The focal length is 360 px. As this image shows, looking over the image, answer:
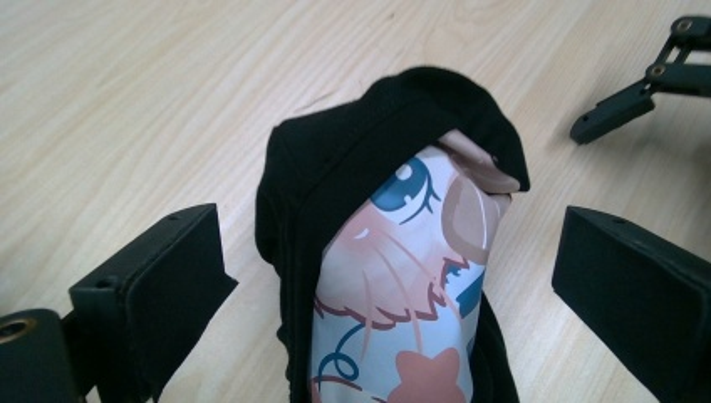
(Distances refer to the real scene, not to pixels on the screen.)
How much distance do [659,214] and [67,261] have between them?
1.106 feet

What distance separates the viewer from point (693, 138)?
219 mm

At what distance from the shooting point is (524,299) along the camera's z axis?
0.19 metres

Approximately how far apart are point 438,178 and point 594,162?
154 millimetres

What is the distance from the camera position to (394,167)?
11.8cm

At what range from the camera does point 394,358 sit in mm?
104

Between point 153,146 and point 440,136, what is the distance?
19.3 cm

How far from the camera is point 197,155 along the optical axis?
229 millimetres

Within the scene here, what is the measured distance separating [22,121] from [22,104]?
0.01m

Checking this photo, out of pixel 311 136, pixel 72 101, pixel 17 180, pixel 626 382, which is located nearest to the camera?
pixel 311 136

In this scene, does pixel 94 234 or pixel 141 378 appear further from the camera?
pixel 94 234

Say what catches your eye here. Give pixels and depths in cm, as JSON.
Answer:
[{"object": "cloth", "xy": [336, 158], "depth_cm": 12.2}]

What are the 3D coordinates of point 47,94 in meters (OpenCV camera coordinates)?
(-0.216, -0.075, 0.254)

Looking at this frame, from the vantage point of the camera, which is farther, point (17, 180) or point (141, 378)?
point (17, 180)

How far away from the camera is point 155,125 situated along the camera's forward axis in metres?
0.24

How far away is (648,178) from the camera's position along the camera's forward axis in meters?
0.21

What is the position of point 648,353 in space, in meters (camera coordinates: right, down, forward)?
(0.055, 0.029, 0.068)

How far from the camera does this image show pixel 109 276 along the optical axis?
0.06m
